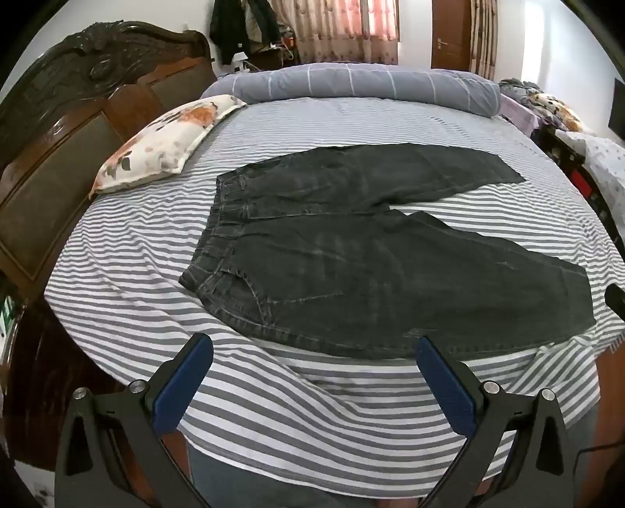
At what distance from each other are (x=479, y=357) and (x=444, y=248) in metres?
0.18

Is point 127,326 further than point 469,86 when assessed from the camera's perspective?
No

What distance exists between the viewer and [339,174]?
1.539 feet

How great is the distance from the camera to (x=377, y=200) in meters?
0.41

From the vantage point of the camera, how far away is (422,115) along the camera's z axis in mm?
725

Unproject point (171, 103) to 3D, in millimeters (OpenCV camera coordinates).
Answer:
(-790, -885, 936)

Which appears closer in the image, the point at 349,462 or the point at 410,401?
the point at 349,462

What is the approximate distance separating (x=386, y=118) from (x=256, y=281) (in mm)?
717

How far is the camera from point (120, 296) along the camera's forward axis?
325 mm

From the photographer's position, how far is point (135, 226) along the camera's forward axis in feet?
1.43

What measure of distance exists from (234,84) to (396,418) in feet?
4.38

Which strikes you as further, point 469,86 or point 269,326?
point 469,86

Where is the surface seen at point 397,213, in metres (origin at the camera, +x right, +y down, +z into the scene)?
(0.145, -0.088, 0.397)

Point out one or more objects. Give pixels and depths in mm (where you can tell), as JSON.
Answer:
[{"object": "grey-and-white striped sheet", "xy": [137, 273], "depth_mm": 358}, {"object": "dark wooden headboard", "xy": [58, 156]}, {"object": "floral pillow", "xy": [163, 144], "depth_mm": 503}, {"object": "rolled grey quilt", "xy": [351, 84], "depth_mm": 854}]

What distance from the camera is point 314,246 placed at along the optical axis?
36.2cm

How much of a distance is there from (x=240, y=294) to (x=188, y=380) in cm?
25.0

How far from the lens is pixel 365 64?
0.88 m

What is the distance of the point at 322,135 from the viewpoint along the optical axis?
601mm
